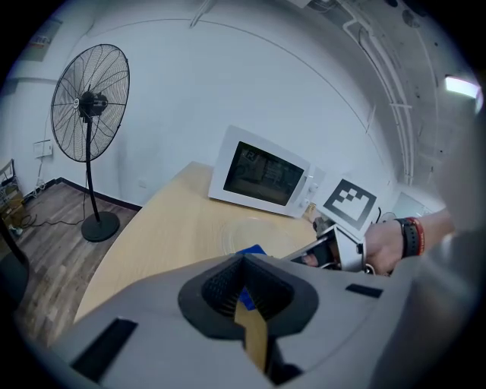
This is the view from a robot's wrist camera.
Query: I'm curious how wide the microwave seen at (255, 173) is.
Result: That'd be about 23.9 centimetres.
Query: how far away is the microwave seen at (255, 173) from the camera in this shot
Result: Somewhere near 38.4 centimetres.
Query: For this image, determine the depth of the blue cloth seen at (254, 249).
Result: 18.1 centimetres from the camera.
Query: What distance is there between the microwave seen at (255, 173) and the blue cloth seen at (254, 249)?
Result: My estimate is 26.3 centimetres.
